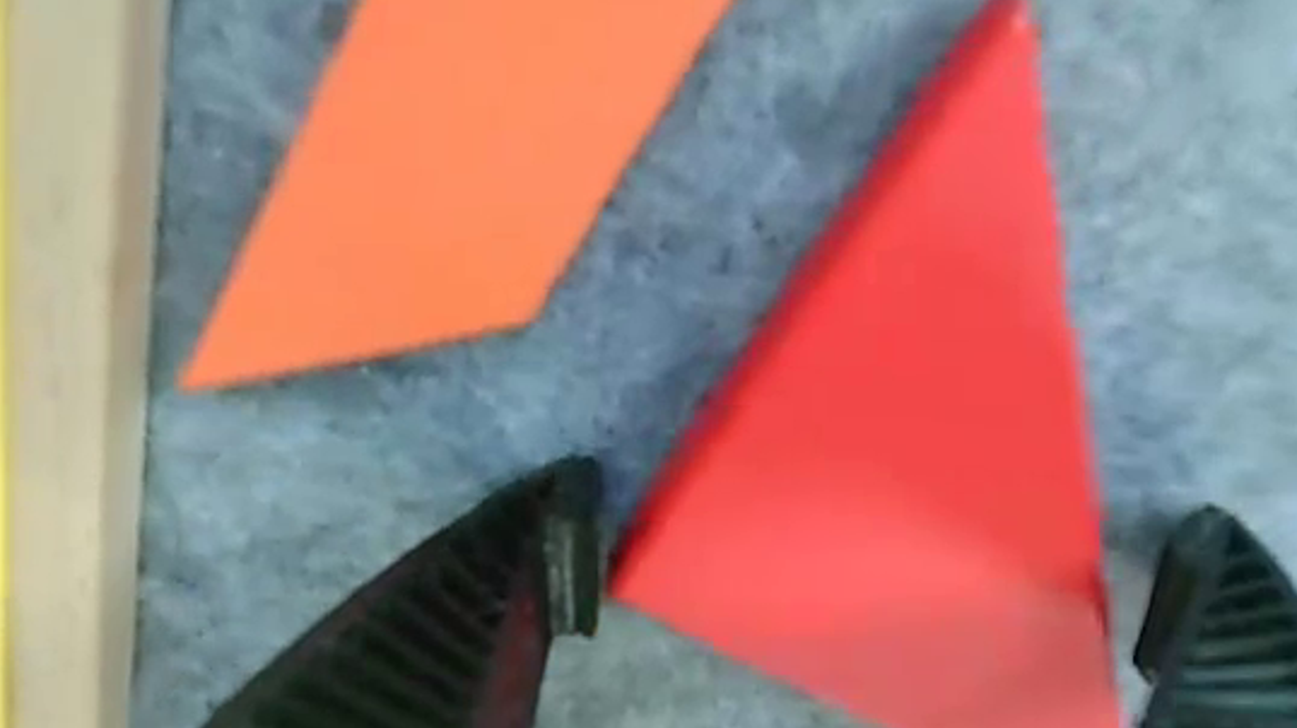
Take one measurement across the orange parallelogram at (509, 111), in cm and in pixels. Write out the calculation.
Actual size ≈ 2.5 cm
Endpoints: (356, 16), (615, 178)
Size in pixels = √((615 − 356)² + (178 − 16)²) = 305 px
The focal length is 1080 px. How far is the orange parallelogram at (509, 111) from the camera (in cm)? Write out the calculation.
Distance from the camera = focal length × actual size / size in pixels = 1080 × 2.5 / 305 = 8.9 cm
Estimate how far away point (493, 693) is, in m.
0.092
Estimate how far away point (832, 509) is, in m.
0.105
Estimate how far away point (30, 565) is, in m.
0.110
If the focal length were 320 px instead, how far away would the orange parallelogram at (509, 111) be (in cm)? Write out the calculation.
Distance from the camera = focal length × actual size / size in pixels = 320 × 2.5 / 305 = 2.6 cm
